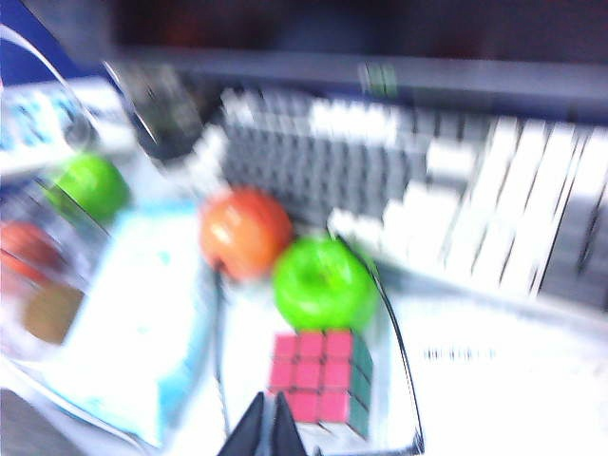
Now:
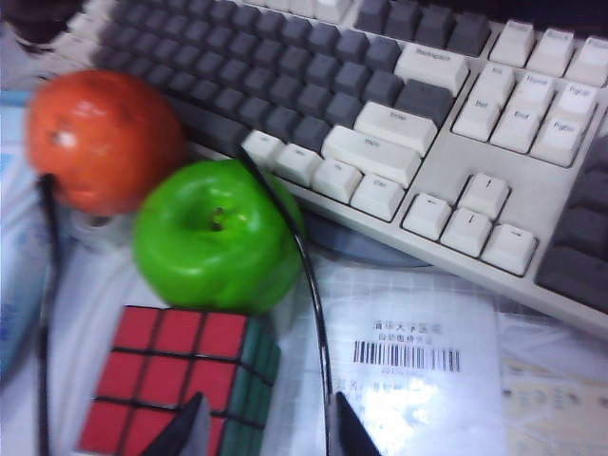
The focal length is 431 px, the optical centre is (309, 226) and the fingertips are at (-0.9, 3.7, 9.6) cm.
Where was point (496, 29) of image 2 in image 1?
[493, 123]
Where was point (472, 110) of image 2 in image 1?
[482, 184]
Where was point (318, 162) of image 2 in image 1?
[382, 231]
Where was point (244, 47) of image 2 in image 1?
[321, 157]
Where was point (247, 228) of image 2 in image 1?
[344, 279]
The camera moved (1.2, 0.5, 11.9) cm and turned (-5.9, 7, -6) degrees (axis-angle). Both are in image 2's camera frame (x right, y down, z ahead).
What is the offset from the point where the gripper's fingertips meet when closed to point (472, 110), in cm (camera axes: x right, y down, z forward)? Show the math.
Same point in image 1: (482, 184)
Lens distortion: small
With the camera's turn undone = (482, 184) rotated by (5.9, -7, 6) degrees = (431, 157)
Disparity in y = 157 - 110 = 47 px
Pixels from centre = 157 - 226 = -69 px
Depth = (focal length * move down - pixels from centre * move ahead) / disparity = (431 * 0.5 - (-69) * 11.9) / 47 = (215.5 - (-821.1)) / 47 = 1036.6 / 47 = 22.1 cm
Right of the camera = (x - centre x) * depth / focal length = (472 - 309) * 22.1 / 431 = 8.4 cm
Down from the camera = (y - centre y) * depth / focal length = (110 - 226) * 22.1 / 431 = -5.9 cm
Offset = (right, down, depth) - fingertips = (8.4, -5.9, 22.1) - (-0.9, 3.7, 9.6) = (9.3, -9.6, 12.5) cm
Would the fingertips close on that exact spot? no
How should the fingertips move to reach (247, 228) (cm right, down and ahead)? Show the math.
Same point in image 1: (344, 279)
Lens distortion: small
With the camera's turn undone = (344, 279) rotated by (5.9, -7, 6) degrees = (288, 235)
Disparity in x = 288 - 247 = 41 px
Pixels from centre = 288 - 309 = -21 px
Depth = (focal length * move right - pixels from centre * move ahead) / disparity = (431 * 1.2 - (-21) * 11.9) / 41 = (517.2 - (-249.9)) / 41 = 767.1 / 41 = 18.7 cm
Right of the camera = (x - centre x) * depth / focal length = (247 - 309) * 18.7 / 431 = -2.7 cm
Down from the camera = (y - centre y) * depth / focal length = (228 - 226) * 18.7 / 431 = 0.1 cm
Offset = (right, down, depth) - fingertips = (-2.7, 0.1, 18.7) - (-0.9, 3.7, 9.6) = (-1.8, -3.6, 9.1) cm
Would the fingertips close on that exact spot? no
